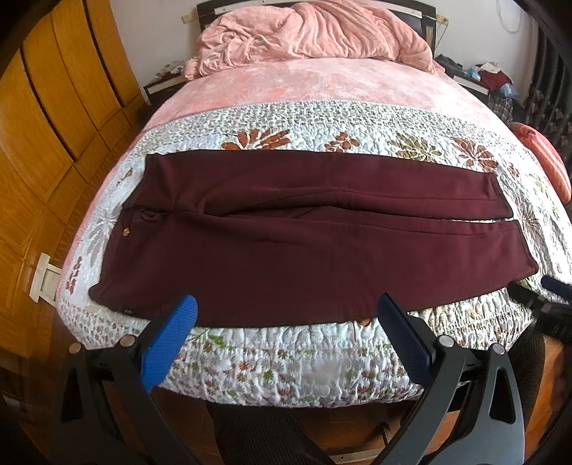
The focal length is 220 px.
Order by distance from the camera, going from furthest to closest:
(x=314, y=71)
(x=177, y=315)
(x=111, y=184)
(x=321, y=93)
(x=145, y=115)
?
(x=145, y=115), (x=314, y=71), (x=321, y=93), (x=111, y=184), (x=177, y=315)

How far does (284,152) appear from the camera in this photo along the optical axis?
0.430 meters

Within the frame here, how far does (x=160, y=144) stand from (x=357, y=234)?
0.625 metres

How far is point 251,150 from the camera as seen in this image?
0.443m

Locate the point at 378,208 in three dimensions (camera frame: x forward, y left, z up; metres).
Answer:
(0.338, -0.149, 0.045)

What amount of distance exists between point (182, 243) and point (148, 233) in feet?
0.299

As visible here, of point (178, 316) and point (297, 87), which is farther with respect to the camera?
point (297, 87)

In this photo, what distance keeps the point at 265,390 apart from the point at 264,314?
0.104m

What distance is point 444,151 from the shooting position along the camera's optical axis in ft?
1.402

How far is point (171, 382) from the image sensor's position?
23.7cm

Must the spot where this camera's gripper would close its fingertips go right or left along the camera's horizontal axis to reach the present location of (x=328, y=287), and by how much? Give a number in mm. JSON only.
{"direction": "right", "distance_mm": 55}

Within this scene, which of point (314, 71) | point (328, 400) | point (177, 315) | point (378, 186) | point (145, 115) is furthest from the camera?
point (145, 115)

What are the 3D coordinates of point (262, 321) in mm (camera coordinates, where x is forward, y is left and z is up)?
(271, 32, -112)

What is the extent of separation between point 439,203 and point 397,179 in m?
0.095

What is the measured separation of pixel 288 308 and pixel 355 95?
27.57 inches

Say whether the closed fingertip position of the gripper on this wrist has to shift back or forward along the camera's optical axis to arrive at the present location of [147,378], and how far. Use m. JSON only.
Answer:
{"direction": "back", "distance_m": 0.078}

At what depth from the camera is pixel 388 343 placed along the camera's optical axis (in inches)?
9.39

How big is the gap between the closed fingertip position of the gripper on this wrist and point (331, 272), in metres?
0.177

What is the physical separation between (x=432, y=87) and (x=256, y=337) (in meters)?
1.189

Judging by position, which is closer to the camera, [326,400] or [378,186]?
[326,400]

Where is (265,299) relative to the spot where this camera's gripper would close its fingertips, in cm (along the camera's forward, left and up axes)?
(15.4, 2.9, -5.0)

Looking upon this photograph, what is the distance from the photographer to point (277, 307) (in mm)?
278

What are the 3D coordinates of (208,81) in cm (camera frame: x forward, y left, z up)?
(88.1, 41.3, 80.1)

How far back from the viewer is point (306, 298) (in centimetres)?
28.2

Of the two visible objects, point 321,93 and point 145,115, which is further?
point 145,115

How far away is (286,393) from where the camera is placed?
0.223m

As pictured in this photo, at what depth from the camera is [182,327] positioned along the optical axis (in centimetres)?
9.3
